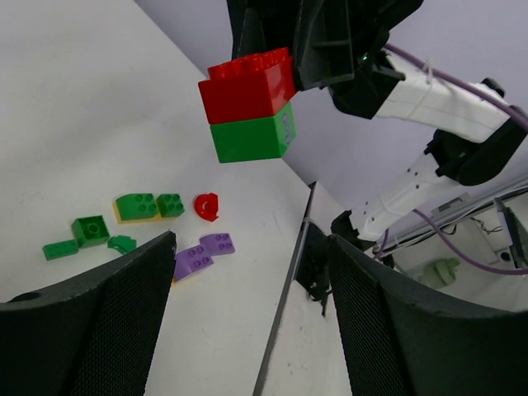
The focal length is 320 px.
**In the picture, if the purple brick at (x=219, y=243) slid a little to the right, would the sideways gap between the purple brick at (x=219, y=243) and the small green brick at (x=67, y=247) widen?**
Yes

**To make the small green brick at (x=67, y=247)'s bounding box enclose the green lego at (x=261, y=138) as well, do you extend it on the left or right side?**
Right

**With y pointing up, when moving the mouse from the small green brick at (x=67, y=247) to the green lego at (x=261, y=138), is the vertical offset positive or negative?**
Positive

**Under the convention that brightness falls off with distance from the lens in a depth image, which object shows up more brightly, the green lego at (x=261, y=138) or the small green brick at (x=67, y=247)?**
The green lego

